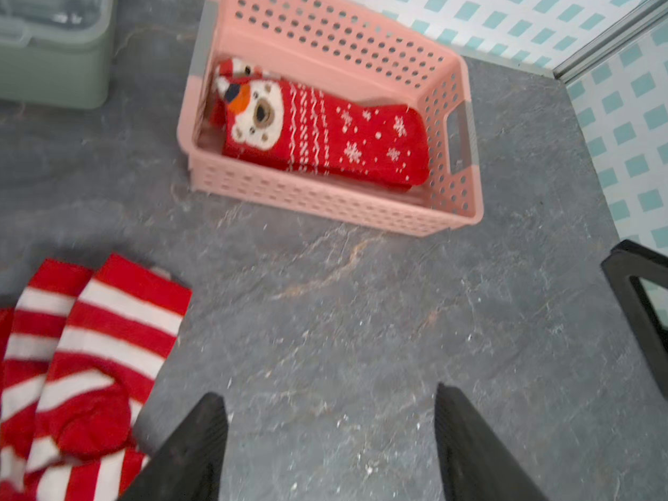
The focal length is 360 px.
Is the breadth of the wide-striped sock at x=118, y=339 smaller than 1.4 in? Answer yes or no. No.
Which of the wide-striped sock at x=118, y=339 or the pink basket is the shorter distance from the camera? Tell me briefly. The wide-striped sock is in front.
